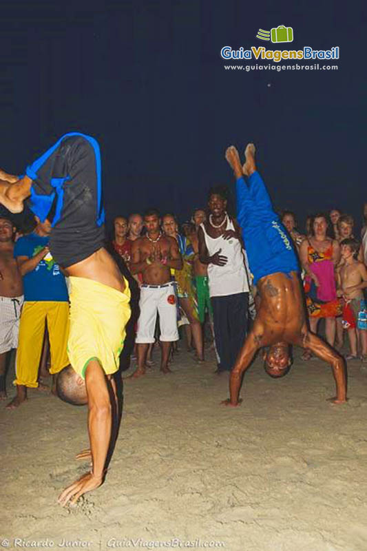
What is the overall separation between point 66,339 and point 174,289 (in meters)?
1.55

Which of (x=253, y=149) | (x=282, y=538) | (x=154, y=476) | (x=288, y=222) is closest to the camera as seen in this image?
(x=282, y=538)

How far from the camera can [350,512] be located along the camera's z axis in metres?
2.82

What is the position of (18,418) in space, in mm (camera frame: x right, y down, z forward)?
(-1511, 1312, 4598)

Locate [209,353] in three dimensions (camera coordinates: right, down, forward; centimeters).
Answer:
(37, 112, 716)

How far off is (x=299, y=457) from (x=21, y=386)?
2.88 metres

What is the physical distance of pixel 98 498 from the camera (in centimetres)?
308

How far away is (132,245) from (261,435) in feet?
10.4

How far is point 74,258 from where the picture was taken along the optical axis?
3.07 m

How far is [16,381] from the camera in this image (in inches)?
199

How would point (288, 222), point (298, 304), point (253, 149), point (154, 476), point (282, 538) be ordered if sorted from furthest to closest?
point (288, 222), point (253, 149), point (298, 304), point (154, 476), point (282, 538)

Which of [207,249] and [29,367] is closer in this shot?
[29,367]

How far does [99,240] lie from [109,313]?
1.50 ft

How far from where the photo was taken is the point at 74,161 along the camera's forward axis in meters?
2.87

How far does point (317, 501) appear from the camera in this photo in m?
2.96

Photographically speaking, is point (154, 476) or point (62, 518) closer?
point (62, 518)

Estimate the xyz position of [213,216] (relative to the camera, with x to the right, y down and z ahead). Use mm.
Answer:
(356, -707, 6016)

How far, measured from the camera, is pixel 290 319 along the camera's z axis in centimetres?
474

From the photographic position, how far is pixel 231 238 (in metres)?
6.00

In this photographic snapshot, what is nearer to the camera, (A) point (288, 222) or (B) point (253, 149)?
(B) point (253, 149)

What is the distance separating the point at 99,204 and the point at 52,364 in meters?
2.73

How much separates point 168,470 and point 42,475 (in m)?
0.86

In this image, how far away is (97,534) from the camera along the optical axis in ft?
8.83
